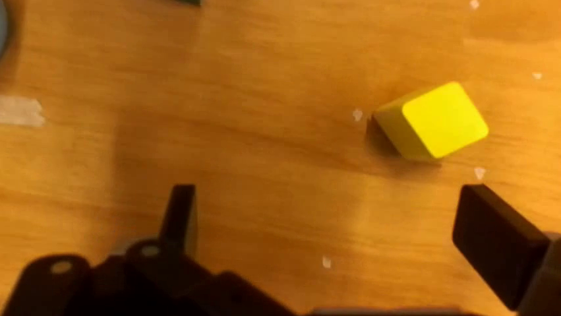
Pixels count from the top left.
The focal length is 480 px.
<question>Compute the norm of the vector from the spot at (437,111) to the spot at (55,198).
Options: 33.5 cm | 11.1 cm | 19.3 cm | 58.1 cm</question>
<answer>19.3 cm</answer>
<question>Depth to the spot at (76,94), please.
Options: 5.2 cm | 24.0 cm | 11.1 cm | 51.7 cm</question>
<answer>24.0 cm</answer>
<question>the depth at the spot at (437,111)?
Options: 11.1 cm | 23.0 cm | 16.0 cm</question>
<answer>23.0 cm</answer>
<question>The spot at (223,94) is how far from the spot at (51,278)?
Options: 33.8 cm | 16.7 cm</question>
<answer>16.7 cm</answer>
